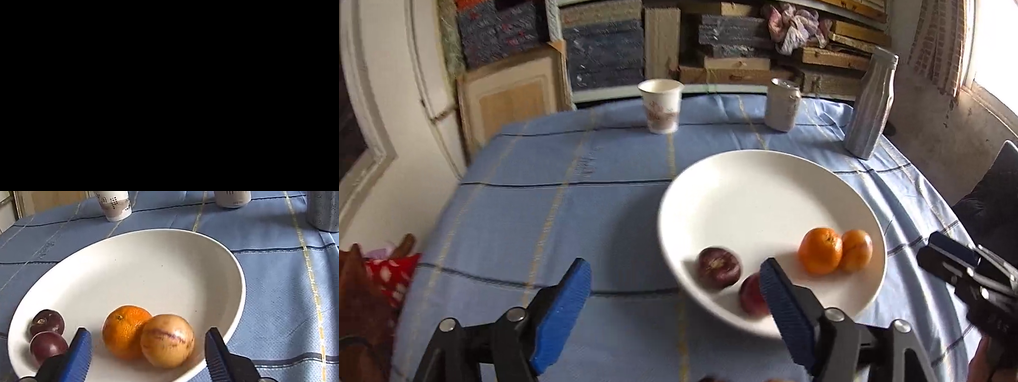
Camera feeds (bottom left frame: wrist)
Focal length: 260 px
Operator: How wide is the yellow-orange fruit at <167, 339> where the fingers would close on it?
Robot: 4.3 centimeters.
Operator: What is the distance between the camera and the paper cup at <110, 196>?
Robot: 48.0 centimeters.
